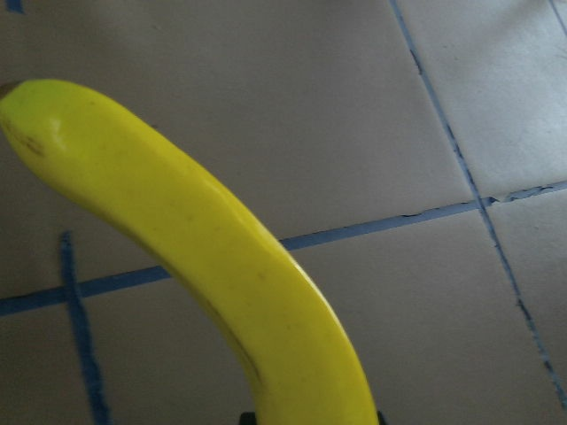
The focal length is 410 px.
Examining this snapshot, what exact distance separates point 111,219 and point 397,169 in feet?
1.118

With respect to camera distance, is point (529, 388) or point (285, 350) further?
point (529, 388)

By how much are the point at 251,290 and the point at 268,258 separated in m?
0.010

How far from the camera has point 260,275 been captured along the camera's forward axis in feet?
0.377

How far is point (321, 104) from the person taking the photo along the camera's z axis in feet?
1.300

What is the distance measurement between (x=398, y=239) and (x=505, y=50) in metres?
0.383

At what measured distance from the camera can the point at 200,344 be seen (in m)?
0.279

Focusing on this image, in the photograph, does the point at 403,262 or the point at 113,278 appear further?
the point at 403,262

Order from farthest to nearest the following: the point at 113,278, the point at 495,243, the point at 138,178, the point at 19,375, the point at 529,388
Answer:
the point at 495,243 → the point at 529,388 → the point at 113,278 → the point at 19,375 → the point at 138,178

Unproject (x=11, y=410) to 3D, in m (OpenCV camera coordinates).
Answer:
(-0.150, 0.108, 0.226)

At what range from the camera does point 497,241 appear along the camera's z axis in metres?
0.443

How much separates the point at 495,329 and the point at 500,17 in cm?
46.7

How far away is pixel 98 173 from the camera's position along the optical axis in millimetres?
112

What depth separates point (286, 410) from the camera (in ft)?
0.380

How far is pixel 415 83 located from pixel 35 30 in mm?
371

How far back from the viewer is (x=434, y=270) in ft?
1.281

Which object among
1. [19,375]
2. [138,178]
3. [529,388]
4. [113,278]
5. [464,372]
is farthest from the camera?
[529,388]

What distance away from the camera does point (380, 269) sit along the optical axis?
0.363 meters

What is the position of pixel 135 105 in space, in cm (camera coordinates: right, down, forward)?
(-11.3, -8.3, 31.4)

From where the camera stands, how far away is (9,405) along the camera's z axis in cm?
22.6

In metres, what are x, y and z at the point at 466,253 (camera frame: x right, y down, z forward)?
(0.184, 0.039, 0.416)

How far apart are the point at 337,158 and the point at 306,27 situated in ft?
0.485
